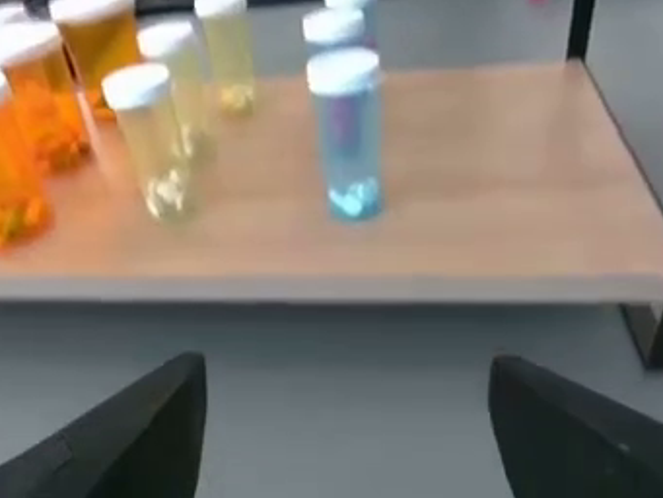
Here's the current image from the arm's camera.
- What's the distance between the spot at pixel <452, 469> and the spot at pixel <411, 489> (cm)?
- 1.4 cm
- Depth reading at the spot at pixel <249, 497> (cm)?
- 18.6 cm
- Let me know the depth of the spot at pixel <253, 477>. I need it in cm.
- 19.1 cm
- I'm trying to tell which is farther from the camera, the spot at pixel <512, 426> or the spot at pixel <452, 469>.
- the spot at pixel <452, 469>
